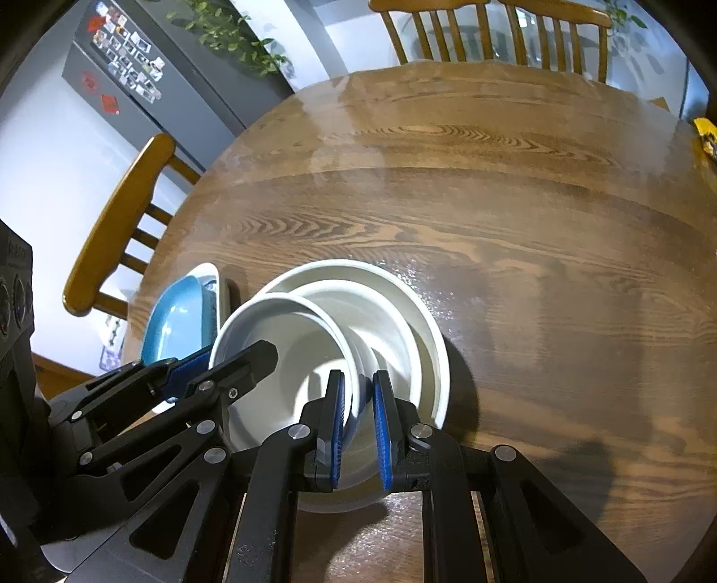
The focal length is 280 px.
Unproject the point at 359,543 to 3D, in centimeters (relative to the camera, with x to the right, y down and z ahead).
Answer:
(0.3, 16.4, 14.0)

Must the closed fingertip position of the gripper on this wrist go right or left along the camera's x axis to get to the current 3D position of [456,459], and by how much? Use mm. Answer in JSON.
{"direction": "right", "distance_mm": 27}

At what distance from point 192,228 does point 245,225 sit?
0.471ft

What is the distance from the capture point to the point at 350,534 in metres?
0.145

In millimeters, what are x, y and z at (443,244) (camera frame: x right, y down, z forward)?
(69, -49, 204)

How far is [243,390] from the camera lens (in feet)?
0.386

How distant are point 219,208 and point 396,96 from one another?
0.314 m

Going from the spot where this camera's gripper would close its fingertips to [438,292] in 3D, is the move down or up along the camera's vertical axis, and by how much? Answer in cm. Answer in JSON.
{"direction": "up", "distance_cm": 4.8}

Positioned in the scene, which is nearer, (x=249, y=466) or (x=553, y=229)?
(x=249, y=466)

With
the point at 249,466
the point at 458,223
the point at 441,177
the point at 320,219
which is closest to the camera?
the point at 249,466

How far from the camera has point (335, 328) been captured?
11.0 cm

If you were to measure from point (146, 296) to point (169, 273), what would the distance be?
71mm

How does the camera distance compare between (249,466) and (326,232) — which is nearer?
(249,466)

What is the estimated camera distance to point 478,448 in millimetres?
143

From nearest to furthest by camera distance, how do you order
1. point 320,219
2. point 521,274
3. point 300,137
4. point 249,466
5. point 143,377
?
1. point 249,466
2. point 143,377
3. point 521,274
4. point 320,219
5. point 300,137

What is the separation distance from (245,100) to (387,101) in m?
1.008

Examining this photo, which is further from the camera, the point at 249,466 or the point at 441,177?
the point at 441,177

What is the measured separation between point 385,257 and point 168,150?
1.959 feet

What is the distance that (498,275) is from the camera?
0.179 m

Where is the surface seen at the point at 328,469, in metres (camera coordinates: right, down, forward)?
(-0.008, 0.045, 0.068)

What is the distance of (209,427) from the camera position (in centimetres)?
7.6

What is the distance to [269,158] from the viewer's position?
363 mm

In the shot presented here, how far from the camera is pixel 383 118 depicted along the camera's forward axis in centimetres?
30.3

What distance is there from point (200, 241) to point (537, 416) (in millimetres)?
428

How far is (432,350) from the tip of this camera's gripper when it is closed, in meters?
0.040

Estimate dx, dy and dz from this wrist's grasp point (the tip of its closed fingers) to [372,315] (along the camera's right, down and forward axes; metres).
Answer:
(0.008, -0.032, 0.018)

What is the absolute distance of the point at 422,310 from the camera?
0.427 ft
